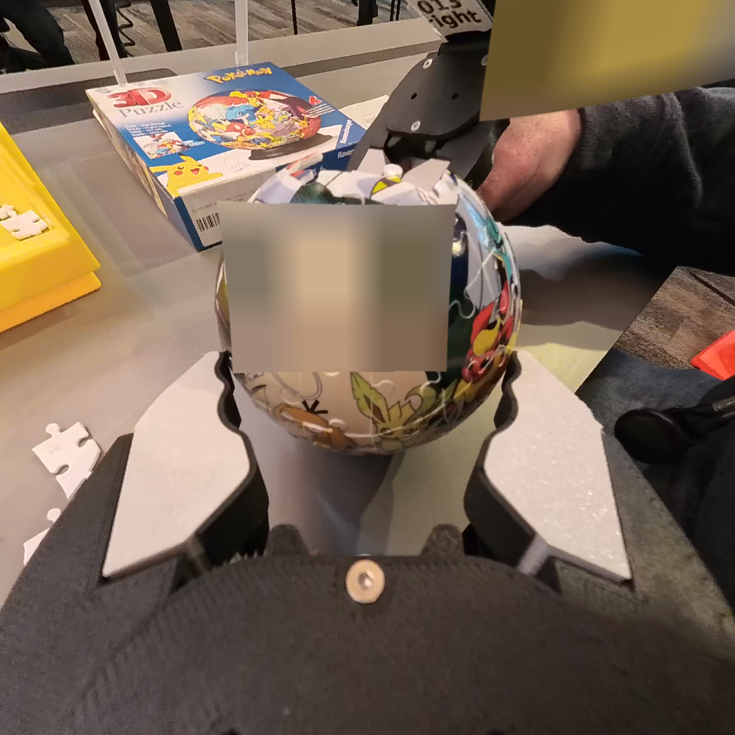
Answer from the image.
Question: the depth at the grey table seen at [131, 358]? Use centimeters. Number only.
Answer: 20.4

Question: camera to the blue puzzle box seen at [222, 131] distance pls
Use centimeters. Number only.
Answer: 27.1

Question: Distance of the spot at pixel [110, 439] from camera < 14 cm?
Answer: no

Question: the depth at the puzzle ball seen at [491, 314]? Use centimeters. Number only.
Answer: 9.6

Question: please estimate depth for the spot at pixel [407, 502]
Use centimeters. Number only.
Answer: 16.9

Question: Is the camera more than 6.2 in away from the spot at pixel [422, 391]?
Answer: no

